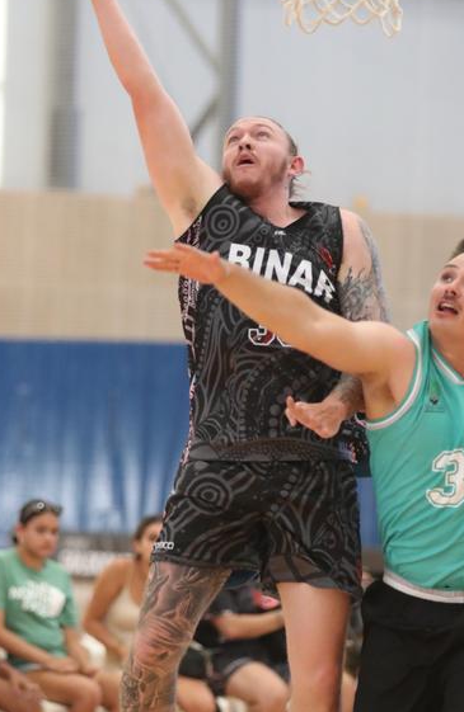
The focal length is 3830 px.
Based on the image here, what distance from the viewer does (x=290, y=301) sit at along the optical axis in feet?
29.1

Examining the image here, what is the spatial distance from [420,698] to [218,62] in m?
25.4

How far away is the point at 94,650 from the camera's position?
21.6 metres

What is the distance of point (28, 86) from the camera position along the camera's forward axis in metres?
34.5

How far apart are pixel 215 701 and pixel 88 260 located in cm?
1366

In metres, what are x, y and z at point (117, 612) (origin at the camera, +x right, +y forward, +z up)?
(-0.64, 21.34, -1.43)

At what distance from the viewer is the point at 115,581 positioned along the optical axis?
69.0 ft

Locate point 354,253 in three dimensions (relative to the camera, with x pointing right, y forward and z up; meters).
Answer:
(0.33, 10.36, 0.28)

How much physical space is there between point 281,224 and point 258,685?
1106 cm

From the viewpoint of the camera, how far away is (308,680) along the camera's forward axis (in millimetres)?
9990

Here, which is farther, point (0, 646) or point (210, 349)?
point (0, 646)

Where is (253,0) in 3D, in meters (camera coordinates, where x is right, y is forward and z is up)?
(0.20, 34.82, 3.23)

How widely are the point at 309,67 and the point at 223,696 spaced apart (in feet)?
45.6

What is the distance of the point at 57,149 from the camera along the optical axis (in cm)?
3459

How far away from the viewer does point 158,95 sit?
33.8 feet

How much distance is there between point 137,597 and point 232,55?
14.1 m

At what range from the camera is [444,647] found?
9.31 metres

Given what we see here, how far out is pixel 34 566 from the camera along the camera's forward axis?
20957 millimetres

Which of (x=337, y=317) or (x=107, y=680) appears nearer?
(x=337, y=317)

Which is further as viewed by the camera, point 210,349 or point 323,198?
point 323,198

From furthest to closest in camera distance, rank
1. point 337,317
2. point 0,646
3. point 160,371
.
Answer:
point 160,371
point 0,646
point 337,317

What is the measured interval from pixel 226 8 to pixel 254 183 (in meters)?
24.5

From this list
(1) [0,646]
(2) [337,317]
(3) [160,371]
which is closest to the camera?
(2) [337,317]
